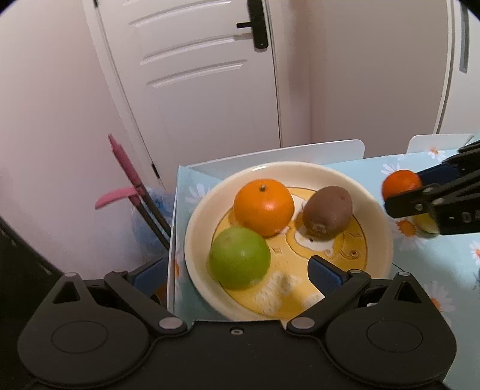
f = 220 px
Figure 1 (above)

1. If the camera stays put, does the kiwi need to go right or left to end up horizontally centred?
left
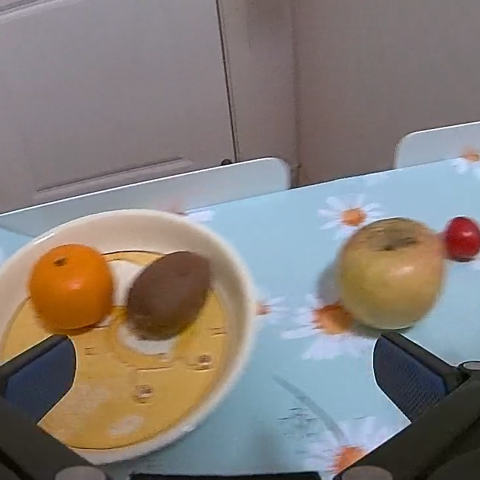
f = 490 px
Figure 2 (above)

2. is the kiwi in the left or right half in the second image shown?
left
